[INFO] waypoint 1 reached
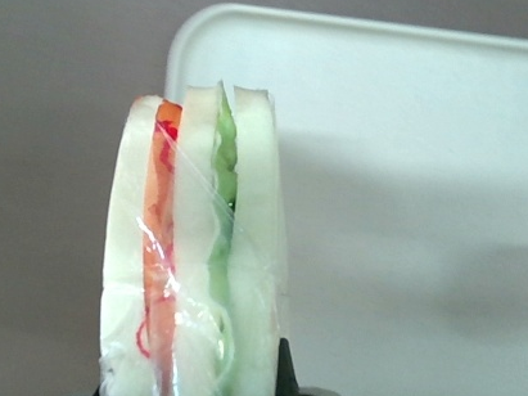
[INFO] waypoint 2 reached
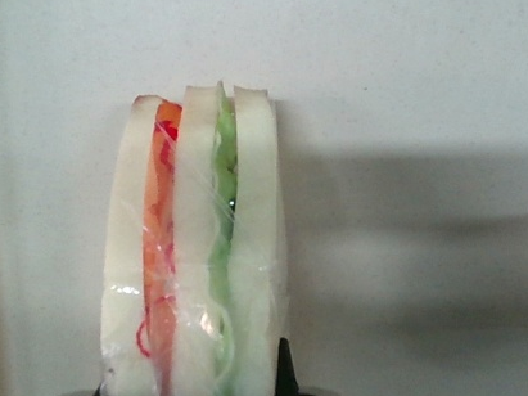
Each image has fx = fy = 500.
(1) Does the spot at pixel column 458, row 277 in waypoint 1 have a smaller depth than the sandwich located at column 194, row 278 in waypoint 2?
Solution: No.
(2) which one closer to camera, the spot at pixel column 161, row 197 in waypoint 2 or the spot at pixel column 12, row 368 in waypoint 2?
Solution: spot at pixel column 161, row 197 in waypoint 2
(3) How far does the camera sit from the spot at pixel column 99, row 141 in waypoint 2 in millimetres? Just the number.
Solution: 188
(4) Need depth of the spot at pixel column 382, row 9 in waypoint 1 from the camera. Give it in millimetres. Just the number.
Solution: 263
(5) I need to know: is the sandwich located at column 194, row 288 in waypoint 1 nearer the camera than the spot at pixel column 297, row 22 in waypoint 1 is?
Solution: Yes.
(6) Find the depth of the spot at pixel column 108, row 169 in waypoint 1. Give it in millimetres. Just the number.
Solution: 297
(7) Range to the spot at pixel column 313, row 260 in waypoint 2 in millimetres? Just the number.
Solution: 190
